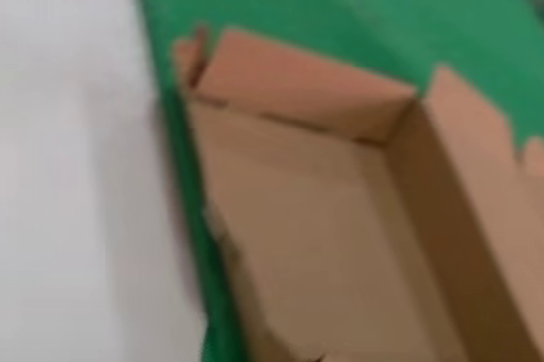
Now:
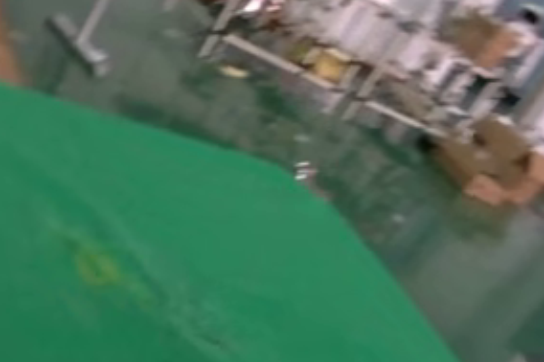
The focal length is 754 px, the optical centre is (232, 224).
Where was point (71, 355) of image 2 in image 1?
[274, 9]
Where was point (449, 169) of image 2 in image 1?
out of view
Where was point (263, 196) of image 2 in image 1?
out of view
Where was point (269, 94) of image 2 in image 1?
out of view
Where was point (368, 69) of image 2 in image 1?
out of view
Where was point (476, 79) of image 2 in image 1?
out of view
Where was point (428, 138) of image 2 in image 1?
out of view
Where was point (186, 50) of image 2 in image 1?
out of view
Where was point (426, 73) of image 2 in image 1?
out of view
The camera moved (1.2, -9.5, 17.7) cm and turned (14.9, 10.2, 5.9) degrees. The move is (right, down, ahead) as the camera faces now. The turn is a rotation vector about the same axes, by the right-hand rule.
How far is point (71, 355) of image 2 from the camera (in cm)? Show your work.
Match in image 1: (274, 9)
Lens distortion: small
With the camera's turn undone = (274, 9) rotated by (-14.9, -10.2, -5.9) degrees = (128, 214)
Shift in y = 214 - 355 = -141 px
Pixels from centre = 214 - 224 = -10 px
Depth = (focal length × move down - pixels from centre × move ahead) / shift = (754 × (-9.5) - (-10) × 17.7) / (-141) = (-7163 - (-177)) / (-141) = -6986 / (-141) = 49.5 cm
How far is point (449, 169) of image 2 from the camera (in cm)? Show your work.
Match in image 1: out of view, so can't triangulate
Depth ≈ 499.7 cm
